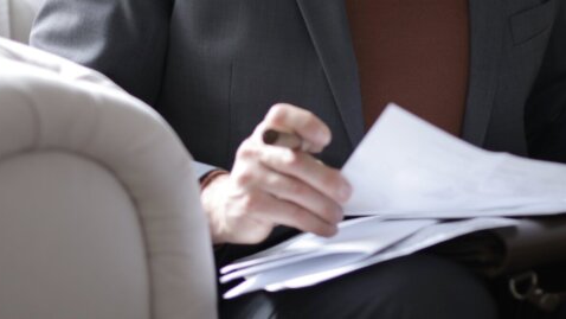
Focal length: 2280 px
Prompt: How far into the scene is the white paper sheet seen at (355, 261), counting from the camera (feet)?
Response: 5.8

Prompt: How far into the scene is the spot at (455, 50), counting from the camera (feet)?
Response: 6.9

Prompt: How far into the scene is the spot at (533, 180), counting from the camera (feet)?
Response: 5.9

Prompt: How far into the scene is the spot at (507, 17), counting from the camera (feet)?
Response: 7.0

Prompt: How far into the scene is the spot at (387, 174), counting from the camera (feet)?
Response: 5.7

Prompt: Estimate the distance that separates the white paper sheet seen at (355, 261) and the spot at (455, 50). [feet]
Response: 1.3

Prompt: Could you tell me how far apart the spot at (507, 17) and the spot at (387, 174) really are (feet)?
Response: 1.5

